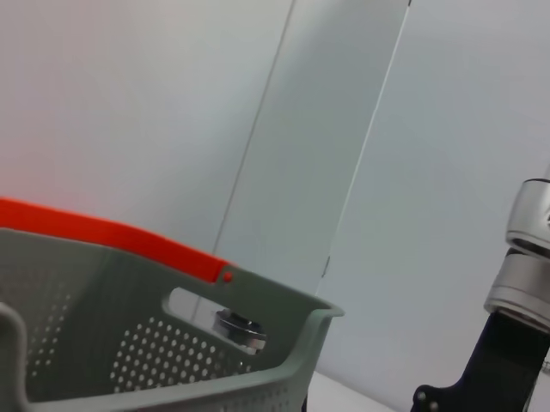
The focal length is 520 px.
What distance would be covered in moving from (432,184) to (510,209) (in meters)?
0.128

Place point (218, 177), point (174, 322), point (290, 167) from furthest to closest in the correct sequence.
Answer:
1. point (290, 167)
2. point (218, 177)
3. point (174, 322)

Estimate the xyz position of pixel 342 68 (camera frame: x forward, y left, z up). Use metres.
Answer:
(0.838, -0.116, 0.227)

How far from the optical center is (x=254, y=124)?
2.231 ft

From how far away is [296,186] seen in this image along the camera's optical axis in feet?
2.665

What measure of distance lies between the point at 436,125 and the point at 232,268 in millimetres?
598

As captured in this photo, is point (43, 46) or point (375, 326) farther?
point (375, 326)

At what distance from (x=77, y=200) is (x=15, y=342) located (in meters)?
0.349

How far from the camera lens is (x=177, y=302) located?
636 mm

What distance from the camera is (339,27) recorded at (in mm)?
797

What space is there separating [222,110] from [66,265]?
0.859 feet

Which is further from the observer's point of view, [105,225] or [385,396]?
[385,396]

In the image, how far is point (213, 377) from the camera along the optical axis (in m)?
0.438

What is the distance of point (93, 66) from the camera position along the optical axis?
18.27 inches

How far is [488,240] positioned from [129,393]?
2.504ft

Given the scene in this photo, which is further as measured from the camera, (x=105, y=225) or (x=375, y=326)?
(x=375, y=326)

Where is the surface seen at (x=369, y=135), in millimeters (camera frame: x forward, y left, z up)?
(976, -187, 140)

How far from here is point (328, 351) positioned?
95.7 cm

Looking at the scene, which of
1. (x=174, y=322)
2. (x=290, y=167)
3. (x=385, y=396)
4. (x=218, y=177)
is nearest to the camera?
(x=174, y=322)

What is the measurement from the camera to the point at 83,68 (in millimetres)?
457

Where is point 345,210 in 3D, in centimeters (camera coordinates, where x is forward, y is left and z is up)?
(97.9, -14.3, -0.1)

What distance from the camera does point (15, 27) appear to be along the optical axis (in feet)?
1.318

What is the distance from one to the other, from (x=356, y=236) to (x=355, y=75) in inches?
11.28
